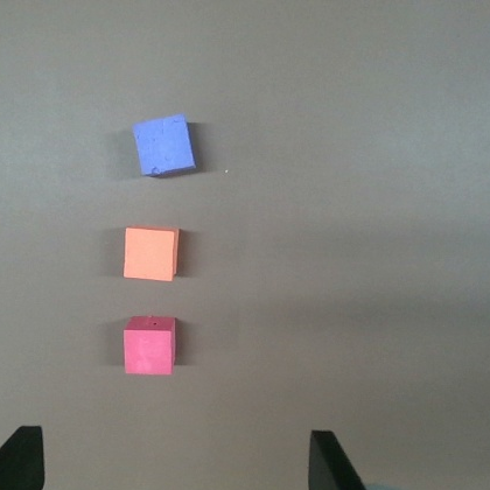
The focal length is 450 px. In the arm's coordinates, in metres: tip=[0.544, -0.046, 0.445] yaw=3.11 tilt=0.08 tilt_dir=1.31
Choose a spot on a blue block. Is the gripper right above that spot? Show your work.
Blue block: at (163, 145)
Spot straight below the gripper: (203, 276)
Offset right in the picture ≈ -0.041 m
Offset up in the picture ≈ 0.162 m
Picture right, in the arm's axes = (cos(yaw), sin(yaw)) = (cos(3.11), sin(3.11)) = (-1.000, 0.032)
Picture up, in the arm's axes = (-sin(yaw), cos(yaw)) = (-0.032, -1.000)
Move = offset right * picture right + offset up * picture up = -0.041 * (-1.000, 0.032) + 0.162 * (-0.032, -1.000) = (0.036, -0.163) m
Target = tip + move = (0.544, -0.046) + (0.036, -0.163) = (0.580, -0.209) m
Length of the move = sqrt(0.036^2 + (-0.163)^2) = 0.167 m
Lined up (within 0.02 m)? 0.167 >= 0.02, so no
